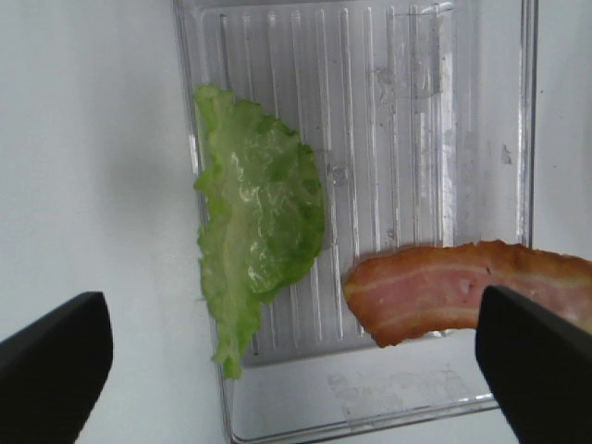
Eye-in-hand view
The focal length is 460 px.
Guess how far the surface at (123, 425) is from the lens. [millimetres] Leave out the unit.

225

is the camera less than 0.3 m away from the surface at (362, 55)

Yes.

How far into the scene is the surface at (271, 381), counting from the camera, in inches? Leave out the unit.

8.9

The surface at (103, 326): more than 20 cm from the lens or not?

No.

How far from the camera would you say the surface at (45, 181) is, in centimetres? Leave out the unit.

20.2

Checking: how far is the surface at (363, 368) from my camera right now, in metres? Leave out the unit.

0.229

